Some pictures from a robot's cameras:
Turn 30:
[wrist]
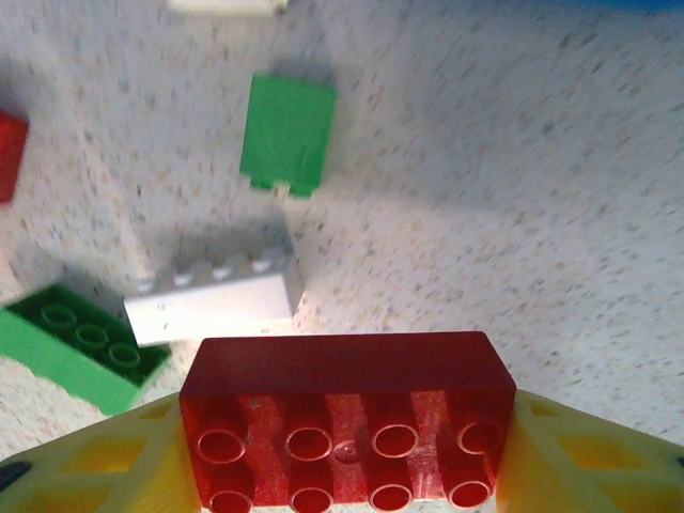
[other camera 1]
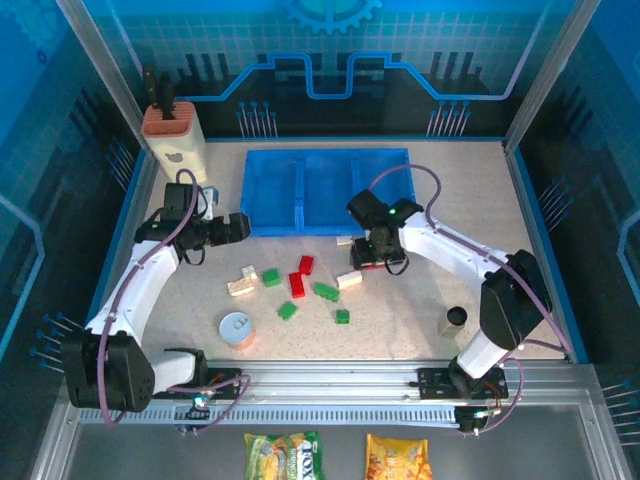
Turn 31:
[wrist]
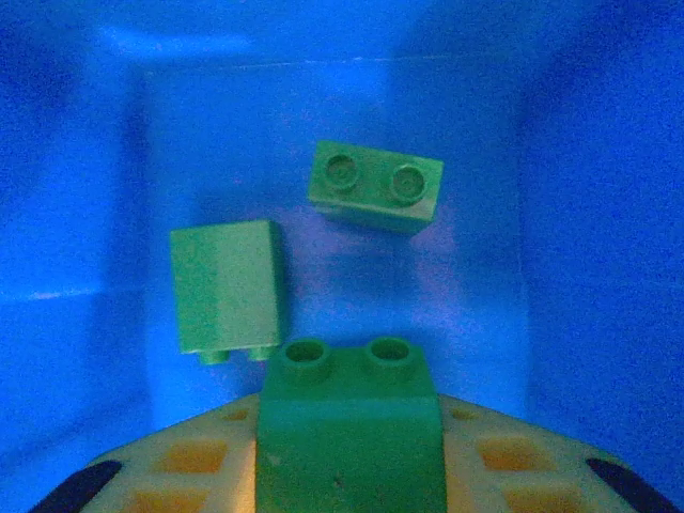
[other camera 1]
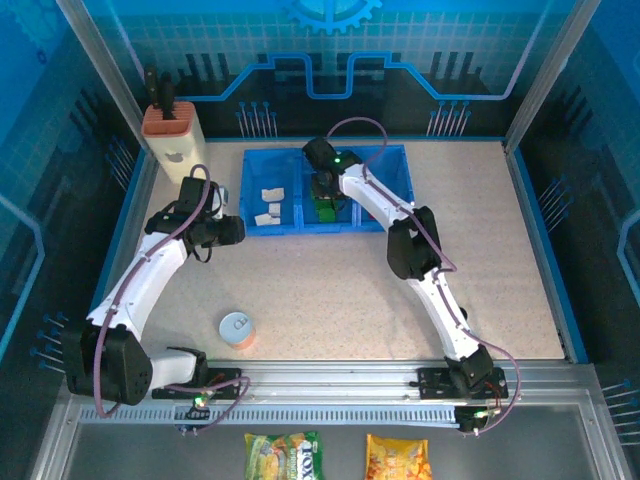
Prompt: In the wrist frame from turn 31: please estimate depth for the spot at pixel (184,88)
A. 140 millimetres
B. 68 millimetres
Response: A

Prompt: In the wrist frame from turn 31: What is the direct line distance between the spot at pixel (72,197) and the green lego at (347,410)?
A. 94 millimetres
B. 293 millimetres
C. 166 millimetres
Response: A

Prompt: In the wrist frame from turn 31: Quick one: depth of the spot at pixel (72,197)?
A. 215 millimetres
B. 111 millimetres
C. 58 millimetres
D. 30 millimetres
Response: B

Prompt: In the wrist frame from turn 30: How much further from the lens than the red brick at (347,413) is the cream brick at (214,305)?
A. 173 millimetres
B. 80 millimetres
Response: B

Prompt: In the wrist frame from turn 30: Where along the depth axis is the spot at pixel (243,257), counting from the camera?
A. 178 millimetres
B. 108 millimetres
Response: A

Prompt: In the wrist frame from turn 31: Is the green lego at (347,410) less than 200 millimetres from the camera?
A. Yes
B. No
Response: A

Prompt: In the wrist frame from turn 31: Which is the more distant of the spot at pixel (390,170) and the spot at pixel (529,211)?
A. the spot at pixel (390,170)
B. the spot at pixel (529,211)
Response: B

